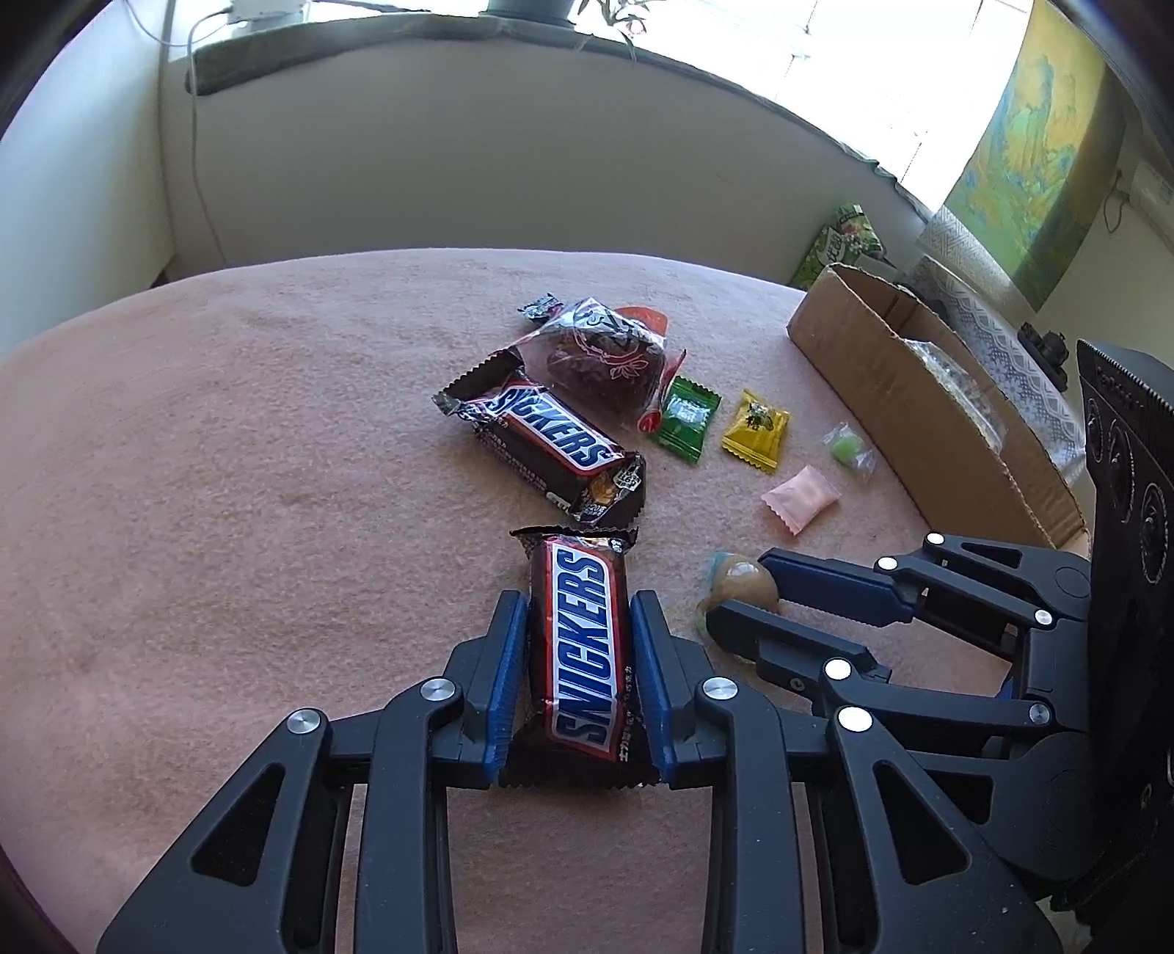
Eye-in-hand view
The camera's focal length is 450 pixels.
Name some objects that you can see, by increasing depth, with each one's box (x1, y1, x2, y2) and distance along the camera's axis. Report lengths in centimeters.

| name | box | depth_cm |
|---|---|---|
| clear plastic snack package | [511, 298, 685, 434] | 16.9 |
| pink candy packet | [761, 465, 841, 535] | 17.9 |
| yellow candy packet | [721, 390, 790, 473] | 19.5 |
| green snack bag | [652, 376, 721, 463] | 19.6 |
| clear plastic snack package | [823, 422, 876, 482] | 20.4 |
| cardboard box | [788, 264, 1087, 548] | 21.9 |
| green snack bag | [834, 205, 885, 259] | 67.8 |
| green snack bag | [789, 226, 861, 291] | 73.1 |

